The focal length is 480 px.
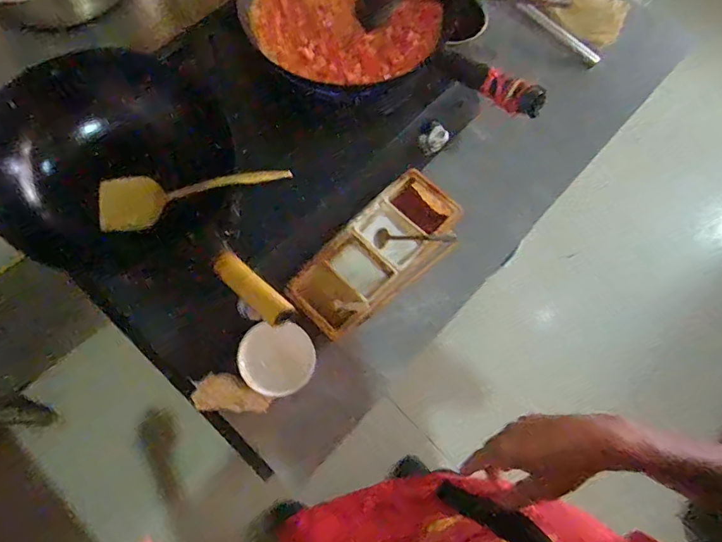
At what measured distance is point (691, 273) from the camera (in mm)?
767

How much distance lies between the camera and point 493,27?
1.068 meters

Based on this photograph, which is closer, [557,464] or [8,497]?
[557,464]

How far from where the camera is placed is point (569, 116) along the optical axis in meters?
1.116

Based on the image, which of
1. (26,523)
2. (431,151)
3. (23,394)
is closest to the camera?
(431,151)

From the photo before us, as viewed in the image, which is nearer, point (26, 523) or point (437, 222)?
point (437, 222)

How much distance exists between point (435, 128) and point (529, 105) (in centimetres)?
22.0

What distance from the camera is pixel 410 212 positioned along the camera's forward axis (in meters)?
0.811

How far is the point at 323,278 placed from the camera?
0.763 m

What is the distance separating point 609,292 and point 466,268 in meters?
0.257

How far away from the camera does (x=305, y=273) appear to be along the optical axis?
757mm

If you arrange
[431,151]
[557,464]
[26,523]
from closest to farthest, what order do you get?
1. [557,464]
2. [431,151]
3. [26,523]

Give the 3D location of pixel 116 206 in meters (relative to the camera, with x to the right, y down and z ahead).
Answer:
(-0.351, -0.093, 0.673)

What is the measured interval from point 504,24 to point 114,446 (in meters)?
1.604

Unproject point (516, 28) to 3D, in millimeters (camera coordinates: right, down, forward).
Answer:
(330, -518, 1035)

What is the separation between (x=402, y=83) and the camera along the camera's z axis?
0.769 m

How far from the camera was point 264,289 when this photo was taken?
58.5cm

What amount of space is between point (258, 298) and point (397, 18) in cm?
49.2

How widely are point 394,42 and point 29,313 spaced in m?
1.122

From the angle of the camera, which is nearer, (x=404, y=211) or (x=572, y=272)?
(x=404, y=211)

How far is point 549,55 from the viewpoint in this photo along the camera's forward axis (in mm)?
1038

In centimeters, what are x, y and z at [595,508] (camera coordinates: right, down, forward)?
(35.3, 35.8, 74.7)

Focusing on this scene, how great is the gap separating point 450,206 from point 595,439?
0.464 m
